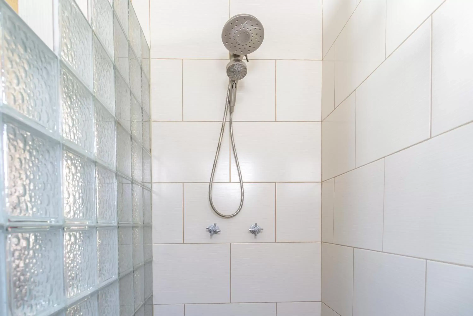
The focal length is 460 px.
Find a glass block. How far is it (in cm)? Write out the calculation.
Pixel: (31, 174)
Opposite edges: (22, 124), (39, 219)
Size in pixels = √((39 - 22)² + (219 - 124)²) = 97 px
True size ≈ 19.5 cm
Distance = focal length · true size / size in pixels = 460 · 19.5 / 97 = 92.5 cm
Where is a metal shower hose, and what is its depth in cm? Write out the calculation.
Pixel: (217, 158)
Opposite edges: (225, 217), (229, 80)
Size in pixels = √((229 - 225)² + (217 - 80)²) = 137 px
True size ≈ 60.2 cm
Distance = focal length · true size / size in pixels = 460 · 60.2 / 137 = 202.1 cm
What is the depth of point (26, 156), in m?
0.922
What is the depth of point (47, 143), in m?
0.992
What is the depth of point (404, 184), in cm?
124.8
